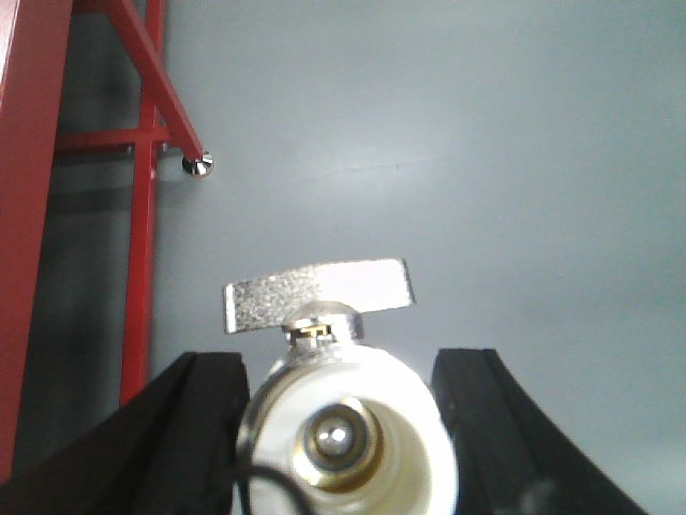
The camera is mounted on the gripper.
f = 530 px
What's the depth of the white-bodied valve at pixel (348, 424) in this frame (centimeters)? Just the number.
11.7
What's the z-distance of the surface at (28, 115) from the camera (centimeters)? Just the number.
49.3
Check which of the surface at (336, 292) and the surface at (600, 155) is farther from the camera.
surface at (600, 155)
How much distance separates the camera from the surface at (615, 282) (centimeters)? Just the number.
122.3
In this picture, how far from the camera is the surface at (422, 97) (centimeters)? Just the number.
137.6
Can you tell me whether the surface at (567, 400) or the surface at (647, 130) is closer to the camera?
surface at (567, 400)
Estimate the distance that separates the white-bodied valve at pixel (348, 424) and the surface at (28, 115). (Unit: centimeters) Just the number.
49.5
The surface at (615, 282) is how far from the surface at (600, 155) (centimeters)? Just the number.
31.1
